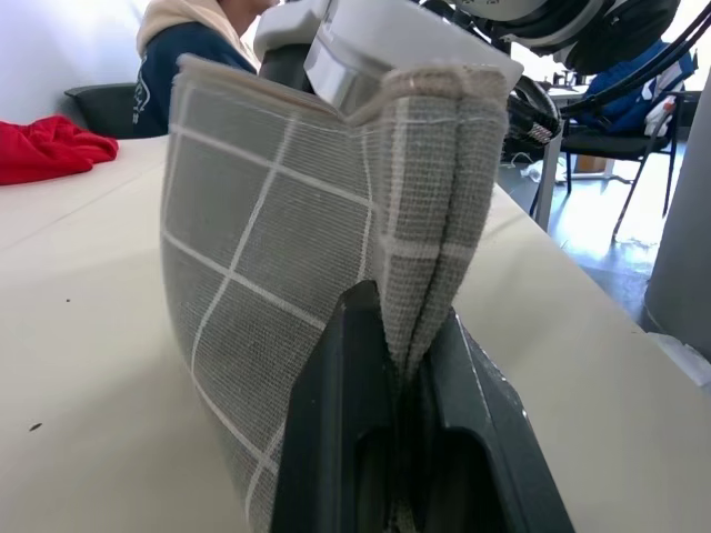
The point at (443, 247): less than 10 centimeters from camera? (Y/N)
Y
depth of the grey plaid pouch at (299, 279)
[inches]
4.4 inches
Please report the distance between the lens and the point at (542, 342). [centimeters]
22.6 centimeters
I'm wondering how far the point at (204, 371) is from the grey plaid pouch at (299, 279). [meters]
0.046 meters
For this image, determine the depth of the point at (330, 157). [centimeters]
11.3 centimeters
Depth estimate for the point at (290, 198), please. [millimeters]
119 millimeters
